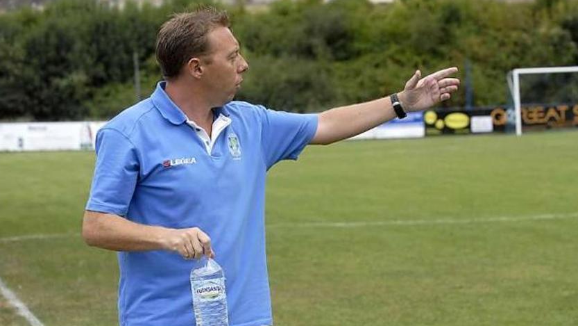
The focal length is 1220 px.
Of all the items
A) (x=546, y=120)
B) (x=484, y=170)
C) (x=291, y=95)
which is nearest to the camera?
(x=484, y=170)

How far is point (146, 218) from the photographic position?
4.44 metres

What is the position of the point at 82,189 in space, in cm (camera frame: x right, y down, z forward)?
(-439, 56, 2589)

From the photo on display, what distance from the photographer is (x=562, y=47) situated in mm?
71997

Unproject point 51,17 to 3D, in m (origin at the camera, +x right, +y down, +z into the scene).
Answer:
(-14.59, -8.96, 74.91)

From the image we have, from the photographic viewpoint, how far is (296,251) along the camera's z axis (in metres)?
14.6

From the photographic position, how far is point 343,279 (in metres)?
12.3

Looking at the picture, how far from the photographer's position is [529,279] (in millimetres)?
11874

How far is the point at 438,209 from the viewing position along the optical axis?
1919 cm

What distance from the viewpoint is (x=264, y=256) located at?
15.4ft

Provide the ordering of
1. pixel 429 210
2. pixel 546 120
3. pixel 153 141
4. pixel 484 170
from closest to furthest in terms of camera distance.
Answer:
pixel 153 141, pixel 429 210, pixel 484 170, pixel 546 120

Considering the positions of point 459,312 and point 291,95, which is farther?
point 291,95

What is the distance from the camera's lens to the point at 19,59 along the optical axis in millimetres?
70908

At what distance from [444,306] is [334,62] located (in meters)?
64.3

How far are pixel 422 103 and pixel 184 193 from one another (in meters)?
1.25

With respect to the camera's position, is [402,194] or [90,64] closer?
[402,194]

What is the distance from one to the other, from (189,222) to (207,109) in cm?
43

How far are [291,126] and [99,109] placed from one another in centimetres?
6571

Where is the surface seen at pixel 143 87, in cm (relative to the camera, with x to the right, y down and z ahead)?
(-856, -444, 7157)

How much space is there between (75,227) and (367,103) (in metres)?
13.7

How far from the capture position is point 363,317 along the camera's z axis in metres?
10.1

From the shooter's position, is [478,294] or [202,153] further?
[478,294]

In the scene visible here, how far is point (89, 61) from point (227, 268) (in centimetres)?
6836
